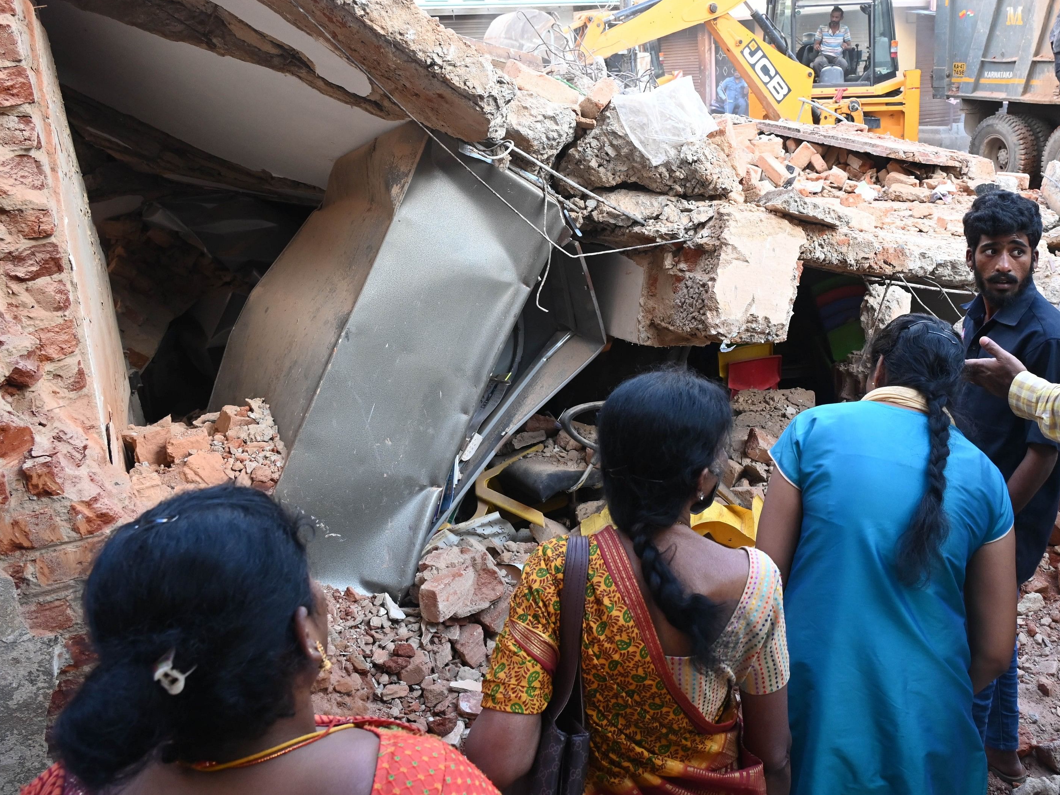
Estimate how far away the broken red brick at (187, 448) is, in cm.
284.4
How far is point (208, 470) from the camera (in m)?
2.82
